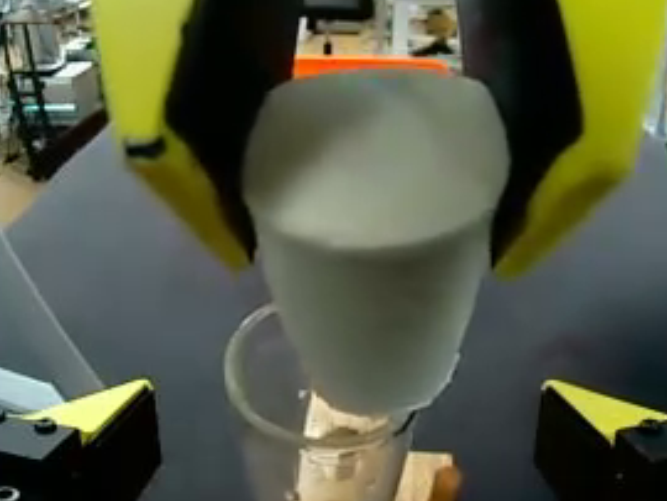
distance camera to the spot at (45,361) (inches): 9.0
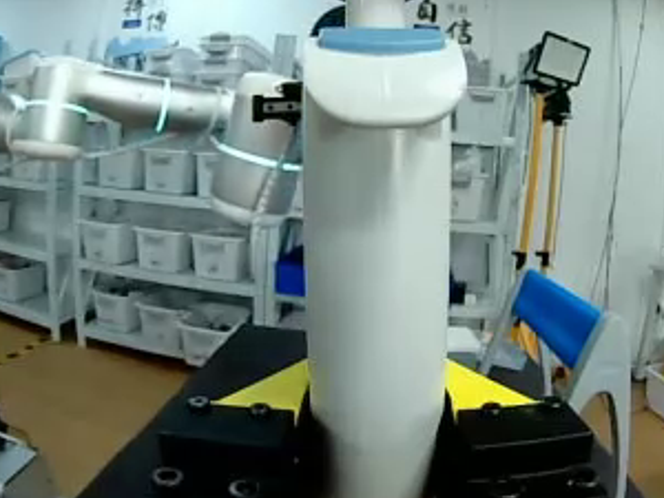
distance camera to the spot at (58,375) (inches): 84.1
